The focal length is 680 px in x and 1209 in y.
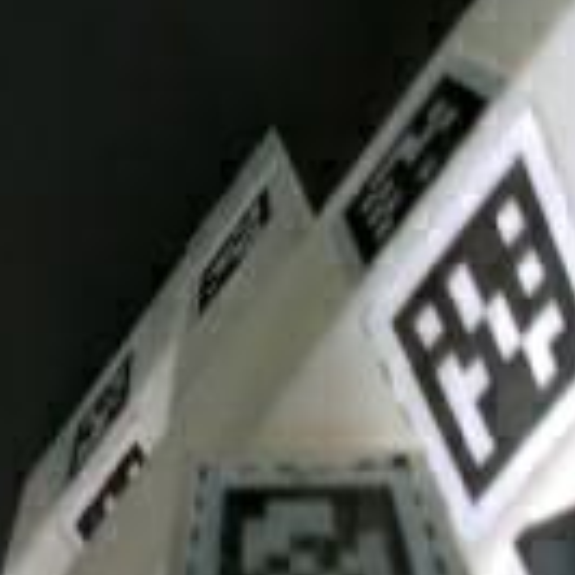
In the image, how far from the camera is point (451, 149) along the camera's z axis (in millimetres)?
90

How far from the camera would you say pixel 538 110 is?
0.281 ft

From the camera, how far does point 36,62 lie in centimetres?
17.5

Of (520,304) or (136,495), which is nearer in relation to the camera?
(520,304)

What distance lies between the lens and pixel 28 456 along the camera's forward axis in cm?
19.2

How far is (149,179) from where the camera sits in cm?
18.2

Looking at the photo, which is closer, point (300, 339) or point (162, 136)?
point (300, 339)

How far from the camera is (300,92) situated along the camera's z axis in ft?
0.598

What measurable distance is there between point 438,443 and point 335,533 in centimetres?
2.6

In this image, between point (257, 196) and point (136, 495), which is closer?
point (136, 495)

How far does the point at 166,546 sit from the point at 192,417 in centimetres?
2.1

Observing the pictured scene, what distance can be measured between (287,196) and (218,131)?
48mm

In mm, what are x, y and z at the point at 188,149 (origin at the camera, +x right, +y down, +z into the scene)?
(-27, -21, 182)

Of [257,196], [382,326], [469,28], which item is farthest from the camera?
[257,196]

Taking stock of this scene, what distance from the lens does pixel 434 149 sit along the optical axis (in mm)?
95

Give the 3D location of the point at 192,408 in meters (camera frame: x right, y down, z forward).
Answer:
(-0.016, 0.011, 0.113)

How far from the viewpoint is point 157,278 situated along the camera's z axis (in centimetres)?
18.7

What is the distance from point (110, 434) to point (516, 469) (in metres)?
0.101

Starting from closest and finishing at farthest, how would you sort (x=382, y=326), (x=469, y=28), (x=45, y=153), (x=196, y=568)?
(x=196, y=568)
(x=382, y=326)
(x=469, y=28)
(x=45, y=153)

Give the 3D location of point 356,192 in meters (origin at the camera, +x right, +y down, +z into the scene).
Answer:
(0.011, -0.009, 0.109)

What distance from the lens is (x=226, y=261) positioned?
14.9cm
